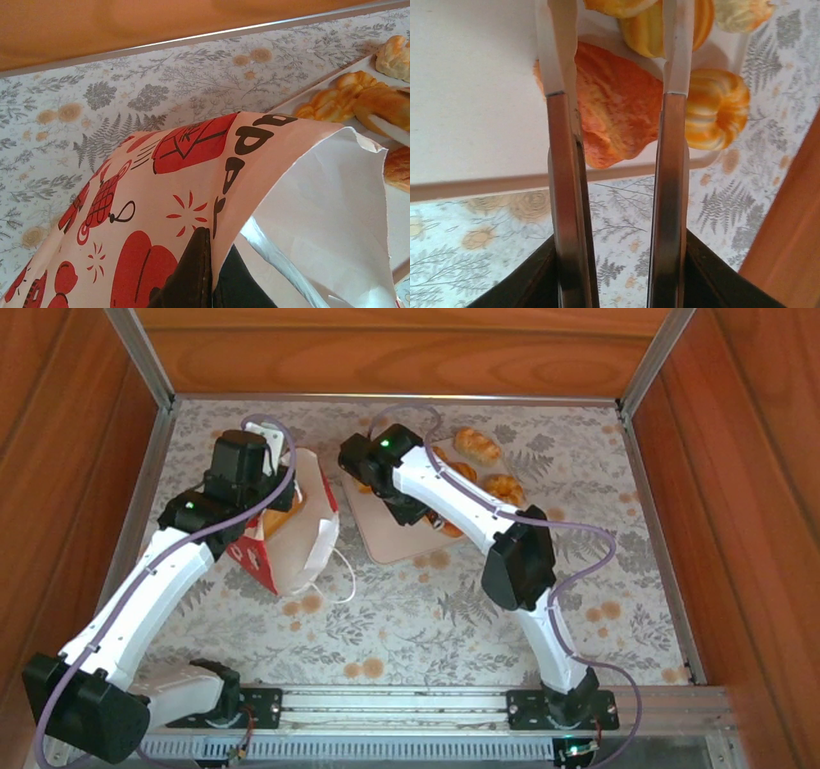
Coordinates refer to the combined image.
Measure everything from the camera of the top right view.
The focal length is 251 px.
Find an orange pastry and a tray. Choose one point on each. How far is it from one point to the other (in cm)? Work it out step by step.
Orange pastry: at (615, 108), depth ≈ 19.0 cm
Tray: at (474, 96), depth ≈ 17.3 cm
Difference in the image plane ≈ 9.8 cm
Depth difference = 19.0 - 17.3 = 1.7 cm
Total distance = sqrt(difference in the image plane^2 + depth difference^2) = sqrt(9.8^2 + 1.7^2) = 9.9 cm
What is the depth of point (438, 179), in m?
0.177
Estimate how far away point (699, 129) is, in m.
0.251
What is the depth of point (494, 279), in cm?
22.6
